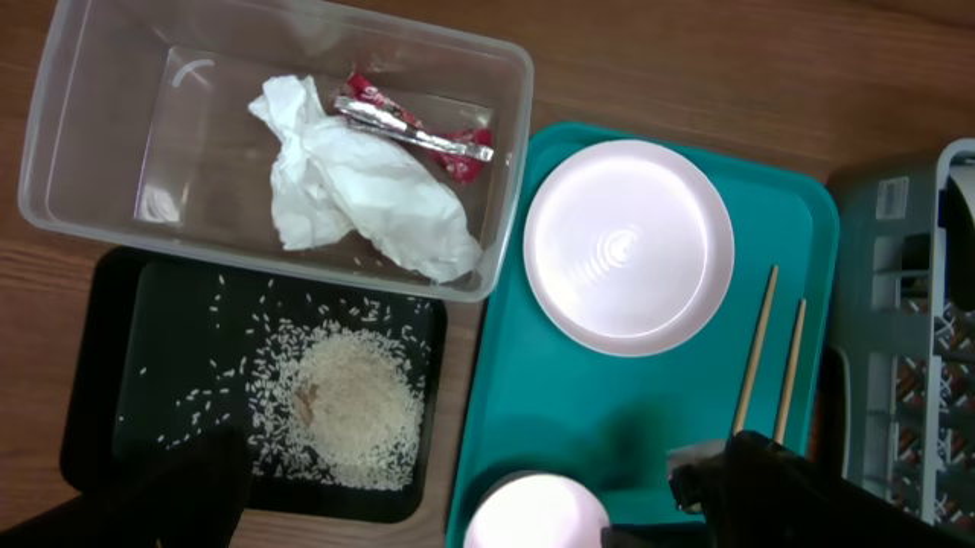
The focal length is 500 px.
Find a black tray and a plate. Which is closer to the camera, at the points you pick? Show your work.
Black tray: at (107, 446), depth: about 39.8 cm
Plate: at (628, 227), depth: about 44.4 cm
Compare the depths: 39.8 < 44.4
Closer: black tray
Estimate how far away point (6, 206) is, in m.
0.400
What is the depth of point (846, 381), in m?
0.429
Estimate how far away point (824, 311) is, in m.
0.449
